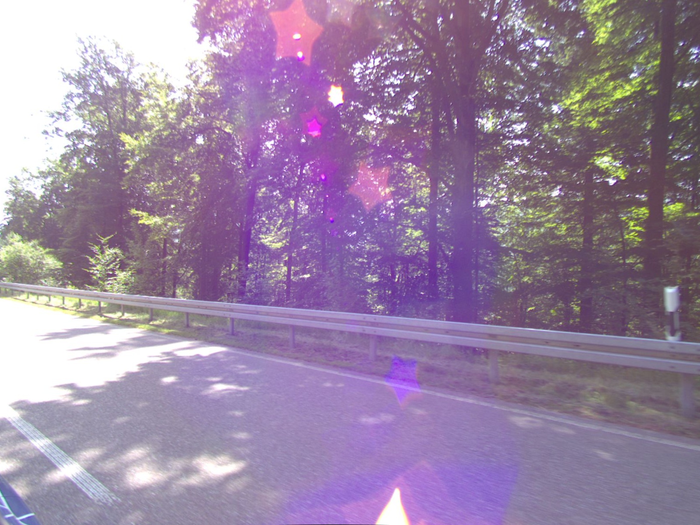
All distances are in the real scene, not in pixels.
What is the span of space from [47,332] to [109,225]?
149 feet

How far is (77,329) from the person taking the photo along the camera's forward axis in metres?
11.0

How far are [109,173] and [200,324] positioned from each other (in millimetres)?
48287

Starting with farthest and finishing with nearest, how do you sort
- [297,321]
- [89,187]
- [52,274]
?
[89,187], [52,274], [297,321]

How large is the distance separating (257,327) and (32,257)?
57733mm

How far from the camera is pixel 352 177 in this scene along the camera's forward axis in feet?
65.0

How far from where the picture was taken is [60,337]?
959 centimetres

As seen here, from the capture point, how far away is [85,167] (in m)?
49.9

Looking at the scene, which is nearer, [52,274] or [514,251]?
[514,251]

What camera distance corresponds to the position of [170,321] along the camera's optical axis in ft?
41.3

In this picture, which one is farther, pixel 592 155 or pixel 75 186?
pixel 75 186

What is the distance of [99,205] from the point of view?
45621 millimetres

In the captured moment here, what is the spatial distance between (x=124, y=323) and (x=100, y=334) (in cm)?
195

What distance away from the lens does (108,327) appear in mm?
11338

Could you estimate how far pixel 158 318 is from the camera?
1388cm

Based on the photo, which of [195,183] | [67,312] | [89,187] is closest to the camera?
[67,312]

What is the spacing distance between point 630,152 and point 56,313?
21.5 metres

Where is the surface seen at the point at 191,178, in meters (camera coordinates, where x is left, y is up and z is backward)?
(10.42, 5.37, -28.42)

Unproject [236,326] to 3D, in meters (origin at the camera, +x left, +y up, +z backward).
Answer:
(3.07, -1.69, -11.73)

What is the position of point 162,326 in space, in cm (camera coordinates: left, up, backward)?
(488, -161, -1124)

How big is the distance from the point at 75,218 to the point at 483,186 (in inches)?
2008

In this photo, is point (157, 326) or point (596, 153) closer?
point (157, 326)

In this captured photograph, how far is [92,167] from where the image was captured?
49.5 metres
